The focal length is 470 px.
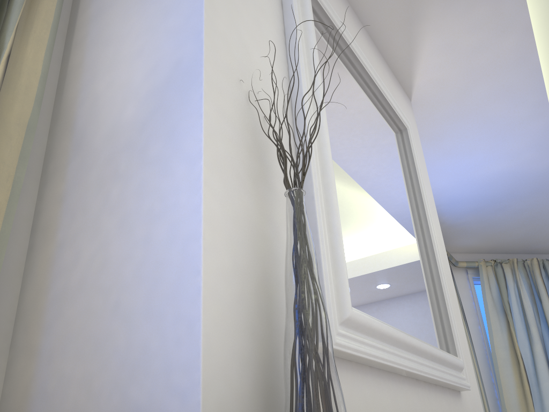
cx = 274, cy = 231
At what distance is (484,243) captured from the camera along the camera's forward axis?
355cm

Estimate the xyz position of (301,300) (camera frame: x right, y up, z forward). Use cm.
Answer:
(3, -8, 58)

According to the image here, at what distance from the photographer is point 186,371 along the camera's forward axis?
0.51 m

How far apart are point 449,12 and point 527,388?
2611 millimetres

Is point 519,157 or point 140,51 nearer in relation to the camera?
point 140,51

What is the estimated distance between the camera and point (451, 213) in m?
3.07

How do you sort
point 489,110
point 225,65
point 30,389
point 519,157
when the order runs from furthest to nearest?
point 519,157 > point 489,110 > point 225,65 > point 30,389

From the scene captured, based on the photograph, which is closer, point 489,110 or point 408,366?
point 408,366

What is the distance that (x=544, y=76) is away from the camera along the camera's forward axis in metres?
2.42

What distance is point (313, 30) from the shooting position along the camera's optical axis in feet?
3.41

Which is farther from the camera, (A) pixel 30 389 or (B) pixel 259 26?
(B) pixel 259 26

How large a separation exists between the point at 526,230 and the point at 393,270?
2735mm

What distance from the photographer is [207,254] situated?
0.56 metres

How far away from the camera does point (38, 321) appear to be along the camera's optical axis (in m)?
0.70

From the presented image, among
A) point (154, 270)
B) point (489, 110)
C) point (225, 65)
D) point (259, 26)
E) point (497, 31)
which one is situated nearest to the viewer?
point (154, 270)

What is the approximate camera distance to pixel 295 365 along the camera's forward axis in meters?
0.55

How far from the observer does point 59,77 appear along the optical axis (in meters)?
0.95

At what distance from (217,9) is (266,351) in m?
0.54

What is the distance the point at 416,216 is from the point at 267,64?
79 cm

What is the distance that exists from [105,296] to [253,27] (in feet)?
1.80

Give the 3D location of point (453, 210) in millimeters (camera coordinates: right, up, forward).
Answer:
(1137, 137, 3020)

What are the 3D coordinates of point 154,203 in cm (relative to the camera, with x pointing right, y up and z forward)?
(-16, 4, 64)

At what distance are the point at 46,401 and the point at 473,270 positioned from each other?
352 cm
